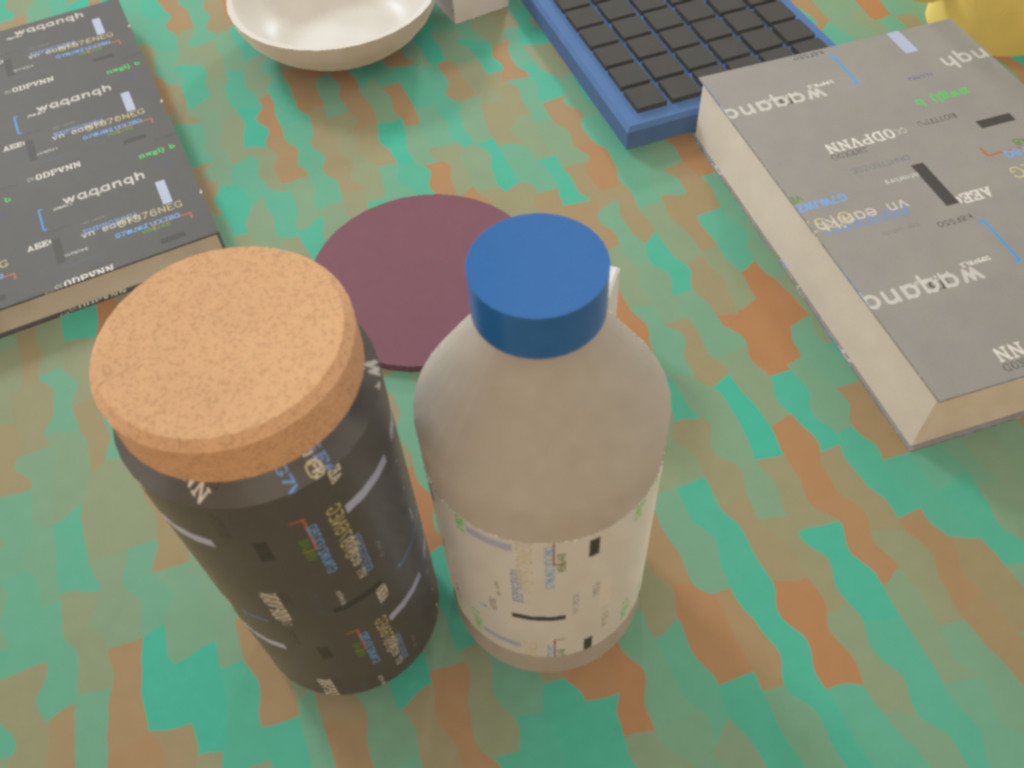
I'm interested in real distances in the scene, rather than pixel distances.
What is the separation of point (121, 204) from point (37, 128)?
0.083 m

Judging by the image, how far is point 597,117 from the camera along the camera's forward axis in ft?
1.515

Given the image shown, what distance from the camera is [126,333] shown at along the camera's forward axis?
0.189 meters

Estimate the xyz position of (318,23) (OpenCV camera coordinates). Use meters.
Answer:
(-0.112, -0.208, 0.517)

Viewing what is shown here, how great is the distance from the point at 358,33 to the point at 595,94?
14.8 centimetres

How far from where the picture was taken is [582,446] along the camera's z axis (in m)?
0.200

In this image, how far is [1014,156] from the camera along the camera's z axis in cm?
38.1

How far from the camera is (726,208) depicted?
41.8 centimetres

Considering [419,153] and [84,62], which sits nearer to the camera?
[419,153]

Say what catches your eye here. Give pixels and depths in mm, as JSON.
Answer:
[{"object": "jar", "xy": [274, 458], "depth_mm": 180}]

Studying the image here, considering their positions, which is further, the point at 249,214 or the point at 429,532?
the point at 249,214

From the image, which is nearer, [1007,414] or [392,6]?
[1007,414]

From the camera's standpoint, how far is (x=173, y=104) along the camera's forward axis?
0.484m

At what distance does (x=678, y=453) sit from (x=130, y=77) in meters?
0.352

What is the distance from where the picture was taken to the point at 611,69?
18.00 inches

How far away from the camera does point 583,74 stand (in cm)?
46.6

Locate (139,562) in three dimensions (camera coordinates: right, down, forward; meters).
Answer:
(-0.135, 0.064, 0.323)

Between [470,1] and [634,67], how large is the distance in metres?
0.116
